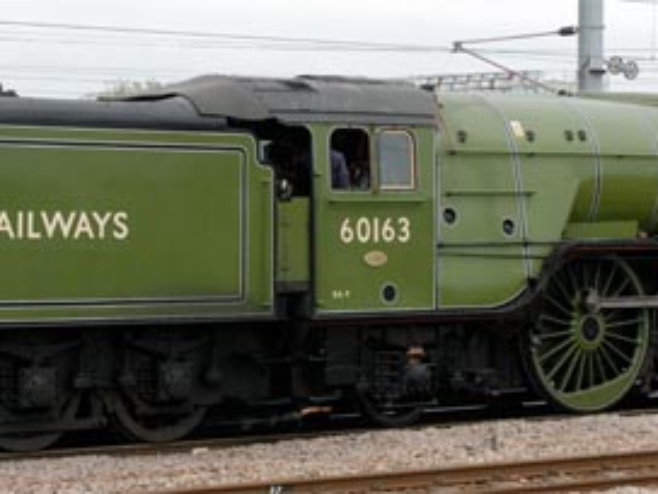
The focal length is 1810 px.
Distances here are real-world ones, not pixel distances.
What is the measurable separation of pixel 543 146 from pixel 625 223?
114 centimetres

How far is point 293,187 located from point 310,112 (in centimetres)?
60

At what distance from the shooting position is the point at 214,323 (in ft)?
42.7

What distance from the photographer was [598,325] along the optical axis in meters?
15.1

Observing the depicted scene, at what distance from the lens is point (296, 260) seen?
13218 mm

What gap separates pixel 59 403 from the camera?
1262cm

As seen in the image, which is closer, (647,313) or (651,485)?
(651,485)

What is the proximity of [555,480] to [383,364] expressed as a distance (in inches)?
126

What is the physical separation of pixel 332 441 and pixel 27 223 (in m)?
2.73

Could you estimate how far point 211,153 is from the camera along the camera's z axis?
1286 cm

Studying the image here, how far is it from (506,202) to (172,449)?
3.51m

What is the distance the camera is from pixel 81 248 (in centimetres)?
1229

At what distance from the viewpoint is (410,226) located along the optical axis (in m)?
13.7

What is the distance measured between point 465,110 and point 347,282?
1.93 meters

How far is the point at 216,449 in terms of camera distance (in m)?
12.8

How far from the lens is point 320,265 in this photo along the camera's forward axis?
13.3 meters

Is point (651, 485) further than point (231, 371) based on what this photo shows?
No

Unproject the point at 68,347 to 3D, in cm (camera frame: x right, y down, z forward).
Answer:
(-182, 70, 1258)

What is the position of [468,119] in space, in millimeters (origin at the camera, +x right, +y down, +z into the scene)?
(1096, -1002, 14313)

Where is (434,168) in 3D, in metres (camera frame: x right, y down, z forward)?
(0.81, -0.60, 13.91)
